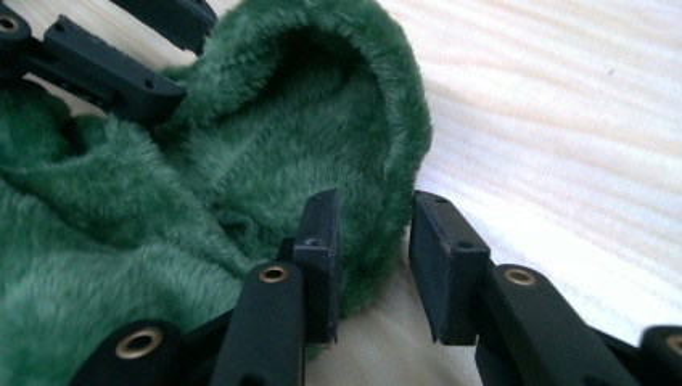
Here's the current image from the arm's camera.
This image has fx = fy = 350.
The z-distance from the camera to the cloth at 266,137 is 12.8 cm.
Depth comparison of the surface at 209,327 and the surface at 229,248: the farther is the surface at 229,248.
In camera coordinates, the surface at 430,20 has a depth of 16.5 cm.
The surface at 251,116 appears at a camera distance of 13.0 cm.
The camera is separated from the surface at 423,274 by 8.4 cm.
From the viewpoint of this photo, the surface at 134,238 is 9.8 cm away.
